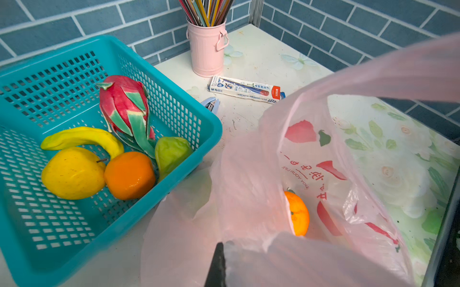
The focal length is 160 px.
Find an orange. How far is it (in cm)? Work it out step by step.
Position in the image: (128, 174)
Opposite edges: (124, 153), (134, 198)
Span in pixels = √((134 - 124)² + (198 - 153)²) = 46 px
Actual span ≈ 7.2 cm
Distance from the camera = focal length × actual span / span in pixels = 160 × 7.2 / 46 = 25.0 cm
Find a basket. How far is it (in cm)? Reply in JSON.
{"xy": [56, 231], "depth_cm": 20.0}
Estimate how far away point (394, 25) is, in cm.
40.8
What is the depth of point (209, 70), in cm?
44.2
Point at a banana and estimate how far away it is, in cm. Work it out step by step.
Position in the image: (79, 135)
Opposite edges: (48, 136), (122, 145)
Span in pixels = √((122 - 48)² + (145 - 136)²) = 75 px
Actual span ≈ 13.8 cm
Distance from the camera = focal length × actual span / span in pixels = 160 × 13.8 / 75 = 29.4 cm
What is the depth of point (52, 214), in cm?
21.6
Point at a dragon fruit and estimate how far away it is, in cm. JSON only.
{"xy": [123, 94], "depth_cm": 28.4}
